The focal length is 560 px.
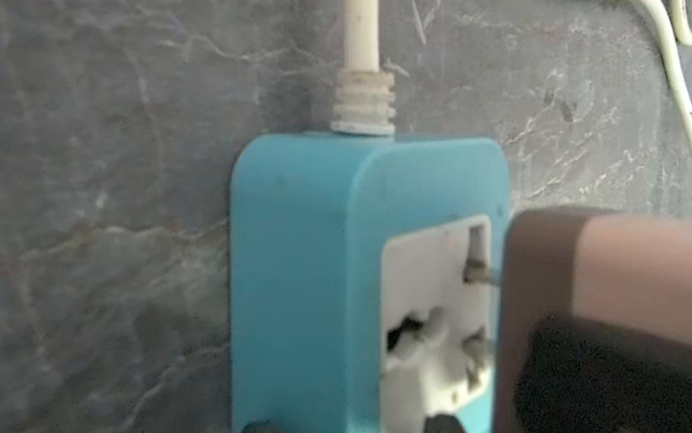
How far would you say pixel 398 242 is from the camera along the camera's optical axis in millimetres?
95

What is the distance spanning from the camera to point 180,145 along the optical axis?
0.321ft

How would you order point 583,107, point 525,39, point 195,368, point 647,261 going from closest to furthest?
point 647,261 < point 195,368 < point 525,39 < point 583,107

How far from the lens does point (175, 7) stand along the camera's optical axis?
0.093 m

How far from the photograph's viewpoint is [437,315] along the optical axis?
0.346 feet

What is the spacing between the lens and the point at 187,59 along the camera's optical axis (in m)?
0.096

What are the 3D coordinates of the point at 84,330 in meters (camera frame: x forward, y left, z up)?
(0.091, 0.041, -0.016)

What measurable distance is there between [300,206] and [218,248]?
0.91 inches

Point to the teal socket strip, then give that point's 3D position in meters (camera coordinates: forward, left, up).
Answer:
(301, 299), at (0.095, 0.007, -0.012)

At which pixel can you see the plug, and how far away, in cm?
[682,307], 7.5 cm

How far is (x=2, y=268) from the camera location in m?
0.081

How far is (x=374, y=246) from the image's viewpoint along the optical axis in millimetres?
91

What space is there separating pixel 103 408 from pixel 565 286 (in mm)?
74

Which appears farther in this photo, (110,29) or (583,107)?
(583,107)

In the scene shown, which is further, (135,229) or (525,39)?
(525,39)

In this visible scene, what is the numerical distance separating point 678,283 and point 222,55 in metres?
0.079

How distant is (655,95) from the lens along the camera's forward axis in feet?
0.952

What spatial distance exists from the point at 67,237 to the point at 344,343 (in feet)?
0.147

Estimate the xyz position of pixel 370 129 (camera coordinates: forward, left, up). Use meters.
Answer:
(0.110, -0.005, 0.016)
